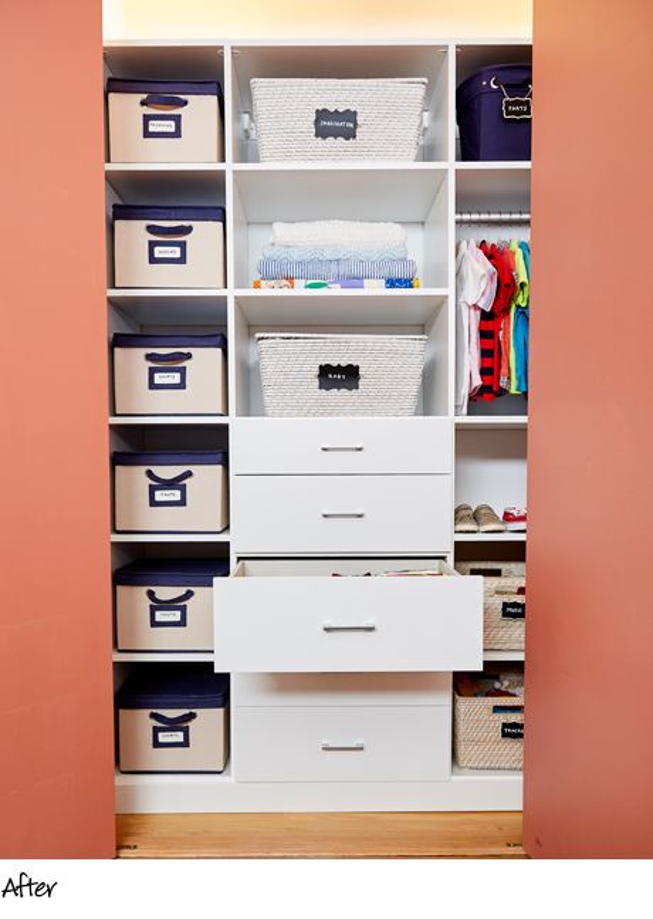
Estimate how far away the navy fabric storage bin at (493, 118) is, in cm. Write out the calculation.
Edges: (493, 65), (493, 161)
True size ~ 27.4 cm
Apparent size = 161 - 65 = 96 px
Focal length ~ 580 px
Depth = focal length * true size / apparent size = 580 * 27.4 / 96 = 165.5 cm
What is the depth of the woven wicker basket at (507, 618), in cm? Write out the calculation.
Edges: (503, 577), (503, 650)
True size ~ 21.8 cm
Apparent size = 650 - 577 = 73 px
Depth = focal length * true size / apparent size = 580 * 21.8 / 73 = 173.2 cm
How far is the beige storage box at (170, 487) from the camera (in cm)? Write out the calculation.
Edges: (114, 492), (227, 492)
True size ~ 32.9 cm
Apparent size = 227 - 114 = 113 px
Depth = focal length * true size / apparent size = 580 * 32.9 / 113 = 168.9 cm
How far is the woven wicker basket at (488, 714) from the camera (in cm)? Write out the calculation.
Edges: (486, 672), (486, 769)
True size ~ 28.2 cm
Apparent size = 769 - 672 = 97 px
Depth = focal length * true size / apparent size = 580 * 28.2 / 97 = 168.6 cm
